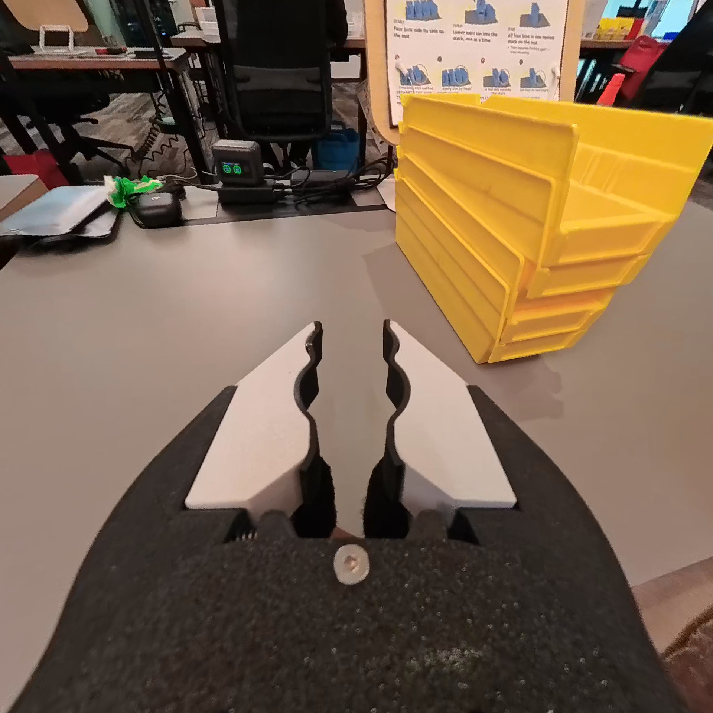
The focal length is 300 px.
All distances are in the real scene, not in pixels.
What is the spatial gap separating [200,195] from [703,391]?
31.12 inches

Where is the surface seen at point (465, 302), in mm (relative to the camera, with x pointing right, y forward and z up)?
(113, 309, 56)

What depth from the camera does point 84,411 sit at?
0.27 metres

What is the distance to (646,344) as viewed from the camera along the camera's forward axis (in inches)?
13.53

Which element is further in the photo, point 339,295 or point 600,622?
point 339,295

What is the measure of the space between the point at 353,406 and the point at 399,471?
210 mm

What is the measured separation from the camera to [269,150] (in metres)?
1.90

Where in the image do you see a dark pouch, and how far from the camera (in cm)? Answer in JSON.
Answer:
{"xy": [159, 210], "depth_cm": 47.7}

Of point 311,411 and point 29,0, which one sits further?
point 29,0

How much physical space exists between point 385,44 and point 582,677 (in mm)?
590

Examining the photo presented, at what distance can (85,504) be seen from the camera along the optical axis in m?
0.22

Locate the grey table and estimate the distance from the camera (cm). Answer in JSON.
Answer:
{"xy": [193, 308], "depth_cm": 36.4}

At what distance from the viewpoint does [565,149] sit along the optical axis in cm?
16.4

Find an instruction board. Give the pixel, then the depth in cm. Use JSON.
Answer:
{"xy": [474, 50], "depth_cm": 42.8}

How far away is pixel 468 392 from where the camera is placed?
9.3 centimetres

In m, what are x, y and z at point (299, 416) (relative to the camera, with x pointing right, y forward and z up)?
(-0.016, 0.083, -0.017)

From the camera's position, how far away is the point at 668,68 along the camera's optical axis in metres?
1.92

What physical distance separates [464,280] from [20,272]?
0.57 metres

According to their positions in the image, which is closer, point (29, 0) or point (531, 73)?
point (531, 73)

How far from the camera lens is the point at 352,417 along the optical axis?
0.27 meters
